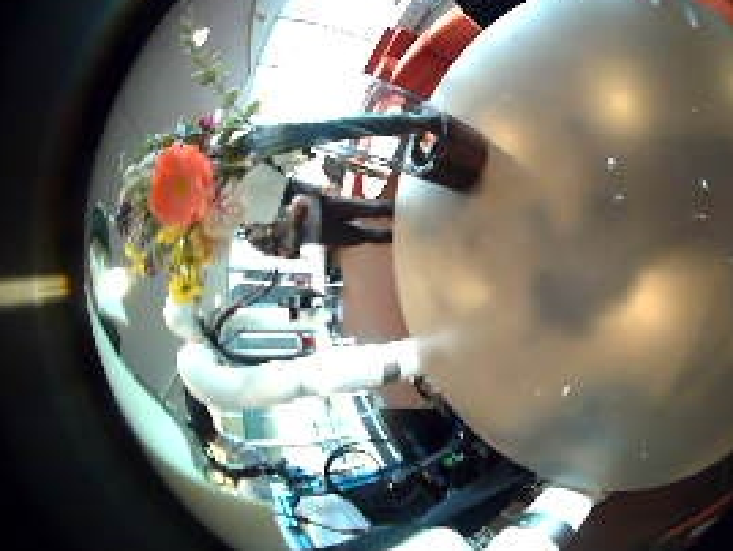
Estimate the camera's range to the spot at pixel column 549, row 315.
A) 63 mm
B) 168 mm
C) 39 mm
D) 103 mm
B
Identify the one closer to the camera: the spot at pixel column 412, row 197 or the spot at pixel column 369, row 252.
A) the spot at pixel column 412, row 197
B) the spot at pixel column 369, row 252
A
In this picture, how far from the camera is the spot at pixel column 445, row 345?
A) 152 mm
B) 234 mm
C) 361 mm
C
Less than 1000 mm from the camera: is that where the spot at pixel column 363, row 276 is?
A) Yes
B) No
B
